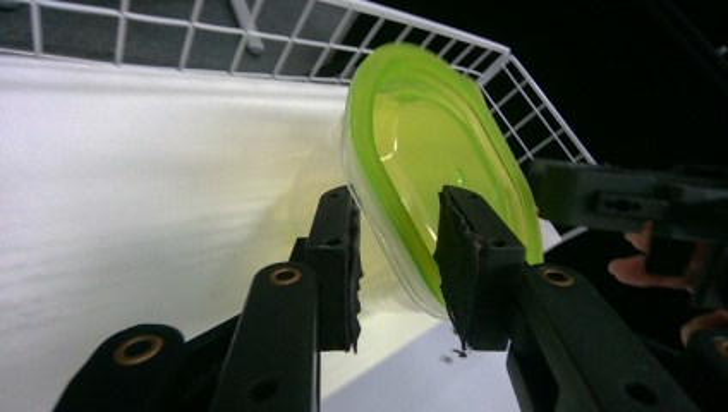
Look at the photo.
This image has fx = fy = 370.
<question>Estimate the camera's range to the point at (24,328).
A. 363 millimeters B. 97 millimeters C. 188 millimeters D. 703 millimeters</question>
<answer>B</answer>
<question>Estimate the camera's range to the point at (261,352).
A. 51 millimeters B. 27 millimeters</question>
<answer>A</answer>
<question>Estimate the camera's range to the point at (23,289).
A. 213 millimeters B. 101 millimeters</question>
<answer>B</answer>
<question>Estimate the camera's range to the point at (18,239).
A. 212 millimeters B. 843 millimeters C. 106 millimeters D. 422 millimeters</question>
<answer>C</answer>
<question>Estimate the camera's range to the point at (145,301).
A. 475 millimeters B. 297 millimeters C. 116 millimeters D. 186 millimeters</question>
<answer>C</answer>
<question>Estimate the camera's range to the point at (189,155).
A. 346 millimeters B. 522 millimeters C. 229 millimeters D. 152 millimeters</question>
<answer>D</answer>
